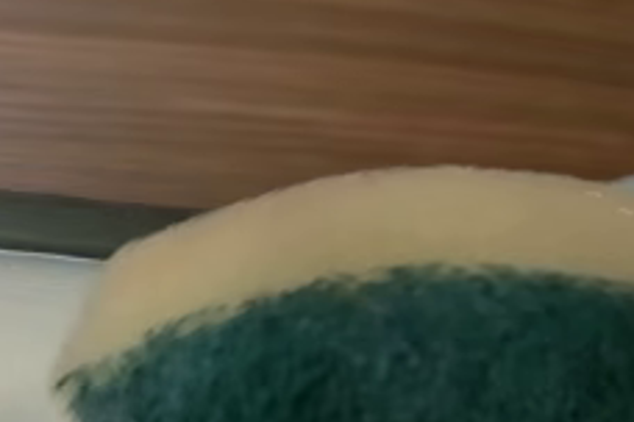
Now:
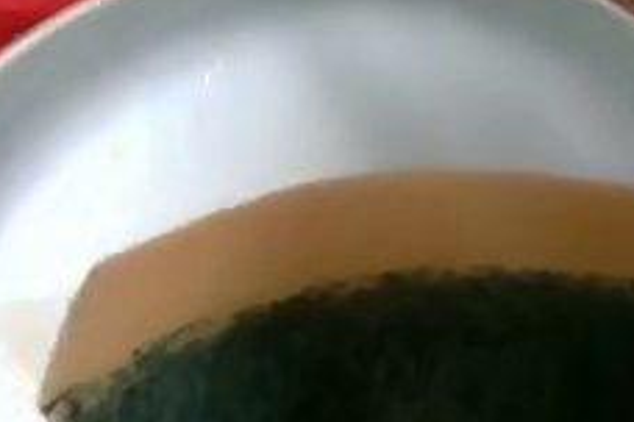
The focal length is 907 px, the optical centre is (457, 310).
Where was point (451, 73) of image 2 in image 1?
out of view
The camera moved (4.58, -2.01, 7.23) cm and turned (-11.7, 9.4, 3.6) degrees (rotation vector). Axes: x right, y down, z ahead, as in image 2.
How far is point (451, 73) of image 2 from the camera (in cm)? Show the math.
Same point in image 1: out of view, so can't triangulate
Depth ~ 16.4 cm
